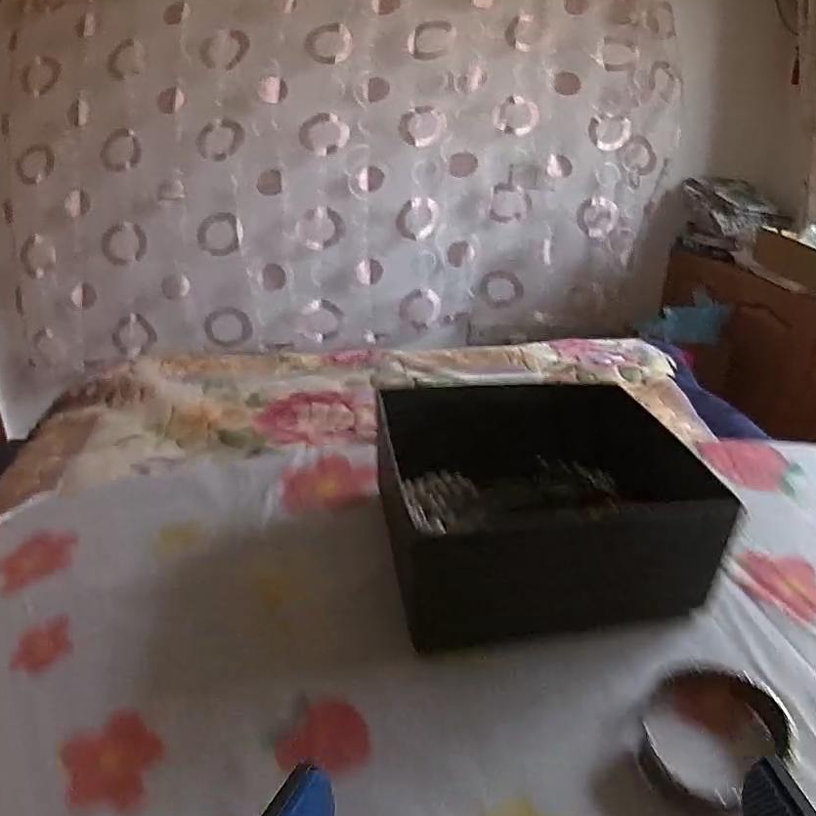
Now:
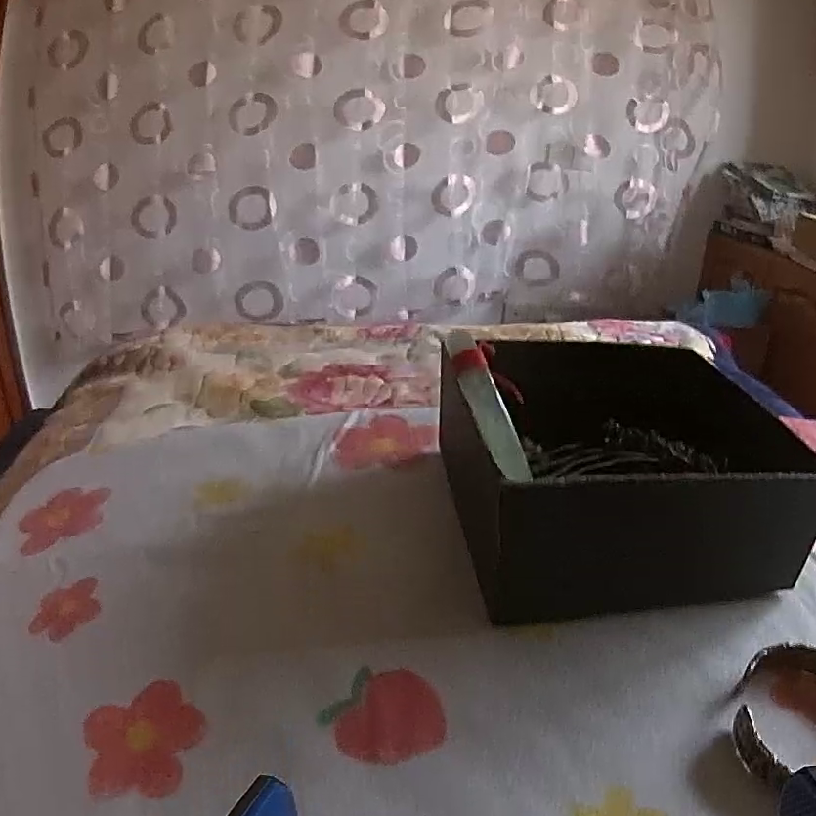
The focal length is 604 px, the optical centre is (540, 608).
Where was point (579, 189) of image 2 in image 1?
[541, 208]
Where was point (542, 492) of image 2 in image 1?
[451, 539]
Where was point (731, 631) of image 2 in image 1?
[639, 653]
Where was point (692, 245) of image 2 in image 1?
[654, 262]
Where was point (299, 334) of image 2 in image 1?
[265, 362]
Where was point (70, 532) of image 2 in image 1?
[43, 573]
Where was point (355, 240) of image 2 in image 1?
[320, 265]
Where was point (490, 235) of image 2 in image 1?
[454, 256]
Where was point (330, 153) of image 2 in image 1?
[296, 179]
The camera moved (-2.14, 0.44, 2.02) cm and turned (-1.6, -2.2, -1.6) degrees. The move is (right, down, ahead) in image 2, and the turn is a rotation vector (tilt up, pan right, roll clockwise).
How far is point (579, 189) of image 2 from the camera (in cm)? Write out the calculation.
In image 1: (541, 208)
Lens distortion: too large to triangulate
Depth ≈ 164.6 cm
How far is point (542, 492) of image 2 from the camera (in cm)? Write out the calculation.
In image 1: (451, 539)
Lens distortion: small
Corrected for the turn = (451, 539) rotated by (1.6, 2.2, 1.6) degrees = (476, 520)
Parallax in x = 476 - 542 = -66 px
Pixels from centre = 476 - 540 = -64 px
Depth = (focal length × move right - pixels from centre × move ahead) / parallax = (604 × (-2.14) - (-64) × 2.02) / (-66) = (-1292.56 - (-129.28)) / (-66) = -1163.28 / (-66) = 17.6 cm
